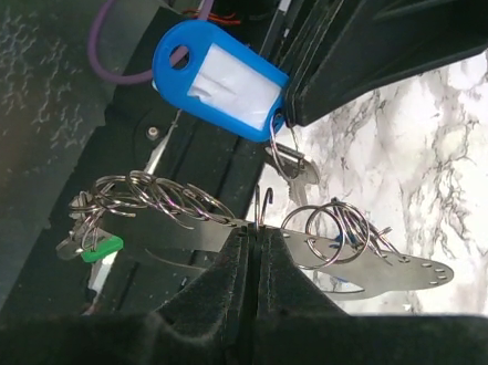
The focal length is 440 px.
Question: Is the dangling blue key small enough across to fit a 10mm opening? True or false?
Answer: false

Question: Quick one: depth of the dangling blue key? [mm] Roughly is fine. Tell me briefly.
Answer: The dangling blue key sits about 113mm away.

